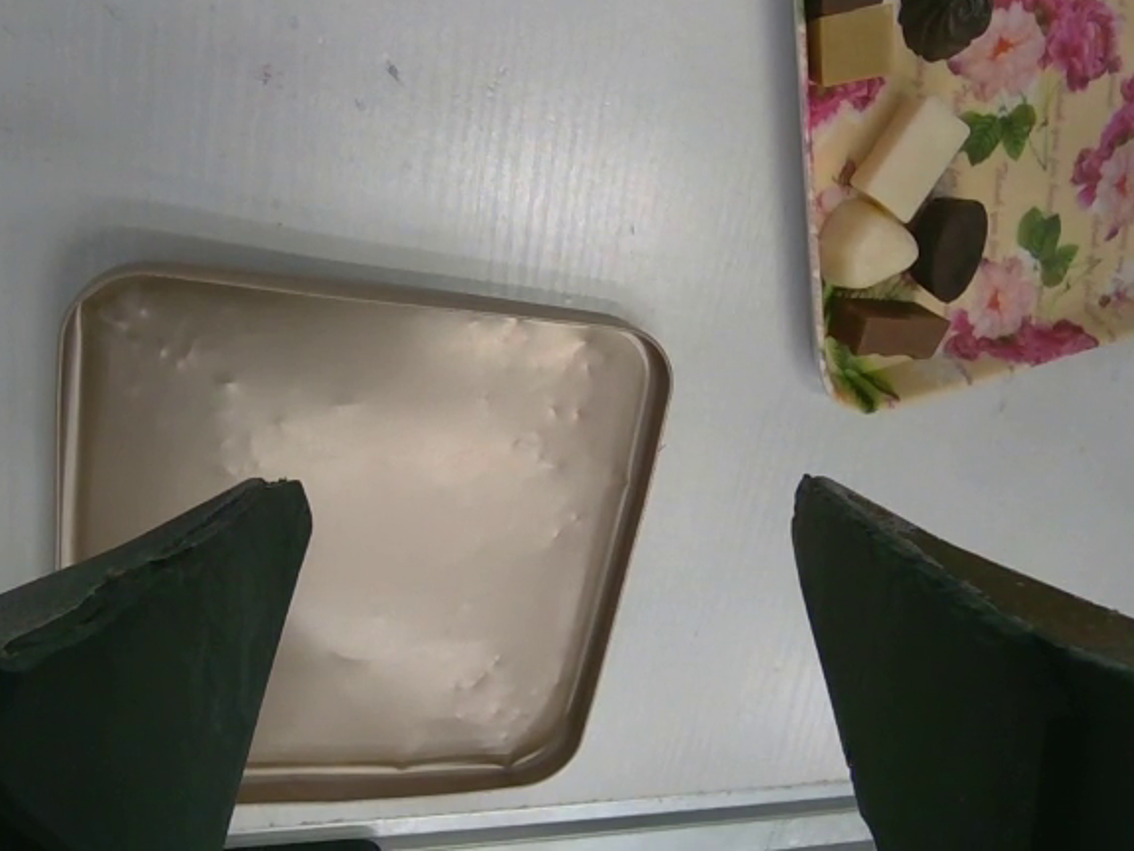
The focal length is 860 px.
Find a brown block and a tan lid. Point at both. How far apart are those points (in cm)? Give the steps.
Brown block: pixel (888, 324), depth ≈ 29.4 cm
Tan lid: pixel (354, 496), depth ≈ 28.0 cm
Offset across the image ≈ 18.9 cm
Depth offset = 29.4 - 28.0 = 1.4 cm
Distance = √(offset across the image² + depth offset²) = √(18.9² + 1.4²) = 19.0 cm
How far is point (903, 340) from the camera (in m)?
0.30
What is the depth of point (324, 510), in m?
0.28
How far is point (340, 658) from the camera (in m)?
0.30
